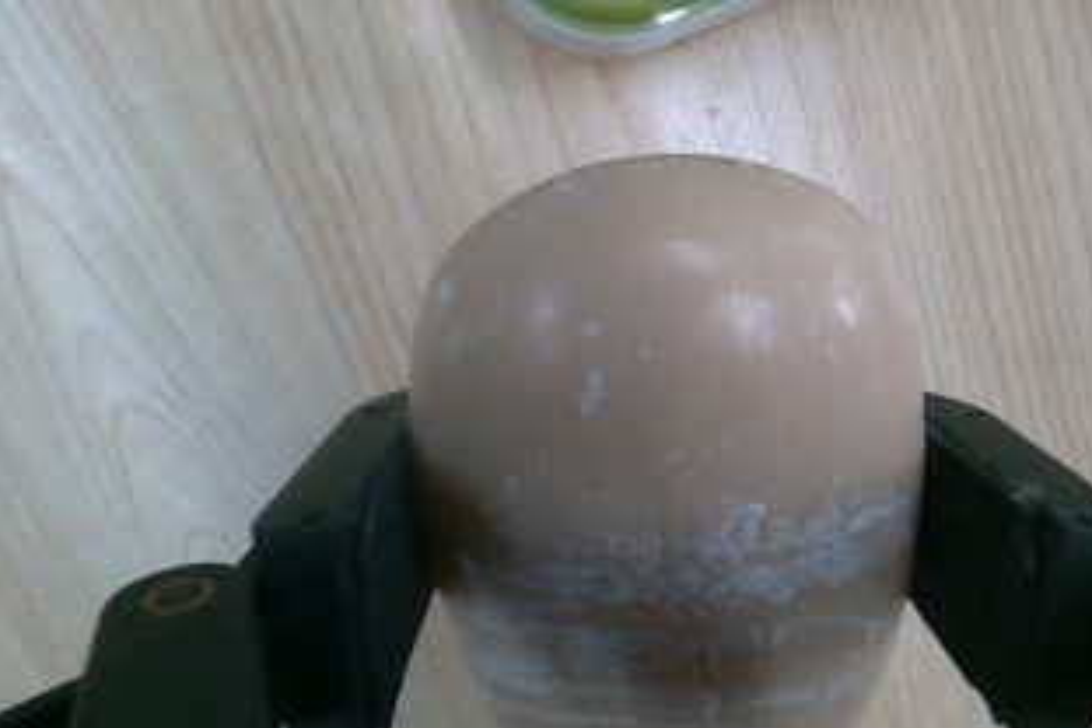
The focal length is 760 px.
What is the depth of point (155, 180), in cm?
14.2
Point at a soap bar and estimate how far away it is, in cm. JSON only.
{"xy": [666, 369], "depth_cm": 6.2}
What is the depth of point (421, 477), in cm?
7.7
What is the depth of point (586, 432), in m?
0.07
